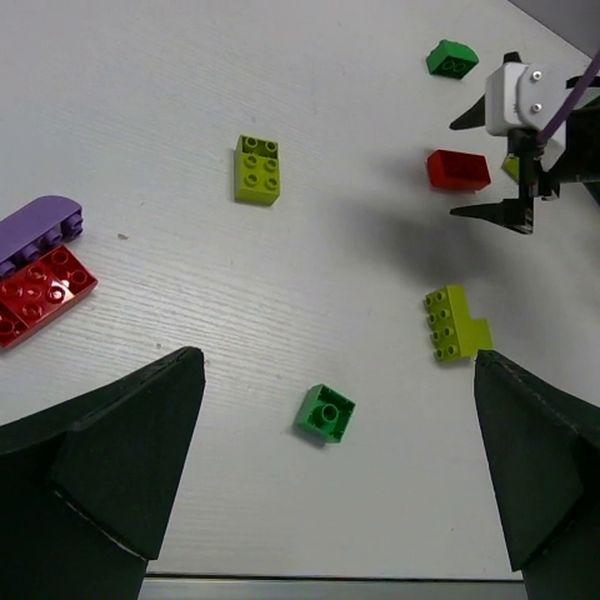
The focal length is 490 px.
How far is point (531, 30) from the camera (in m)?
0.671
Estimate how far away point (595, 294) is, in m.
0.582
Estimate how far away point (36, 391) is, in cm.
29.2
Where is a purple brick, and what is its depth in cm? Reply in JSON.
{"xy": [48, 221], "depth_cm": 29.0}
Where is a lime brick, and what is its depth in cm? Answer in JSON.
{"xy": [256, 174], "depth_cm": 38.2}
